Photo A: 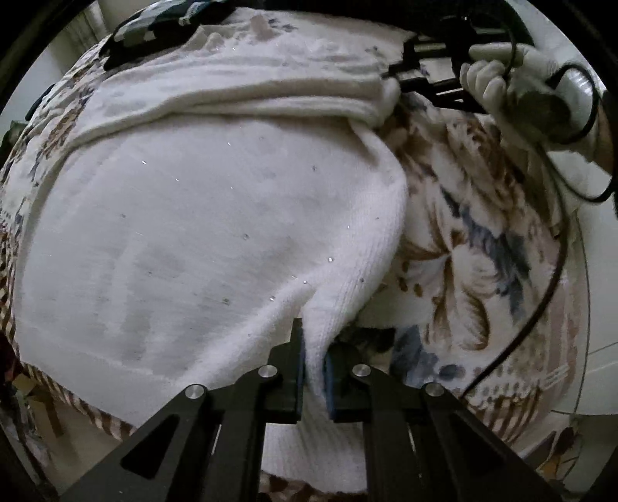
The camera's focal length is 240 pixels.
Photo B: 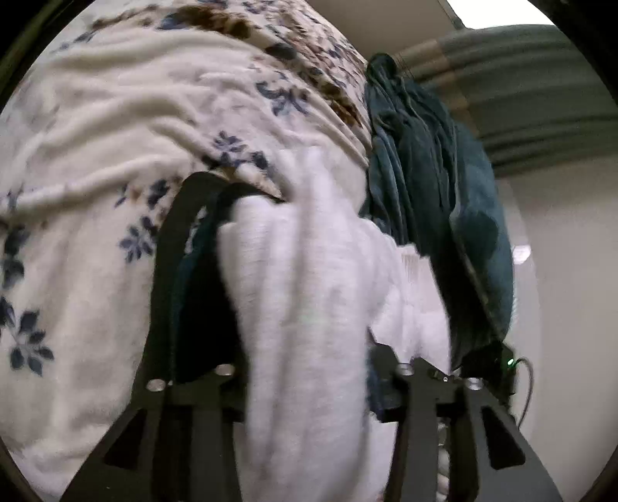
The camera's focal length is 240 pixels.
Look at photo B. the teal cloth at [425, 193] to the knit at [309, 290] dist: 16.2 in
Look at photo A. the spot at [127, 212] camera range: 6.1 in
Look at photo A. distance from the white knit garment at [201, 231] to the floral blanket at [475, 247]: 9.2 in
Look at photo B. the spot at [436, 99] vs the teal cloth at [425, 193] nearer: the teal cloth at [425, 193]
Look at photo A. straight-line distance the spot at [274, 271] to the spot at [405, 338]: 4.2 in
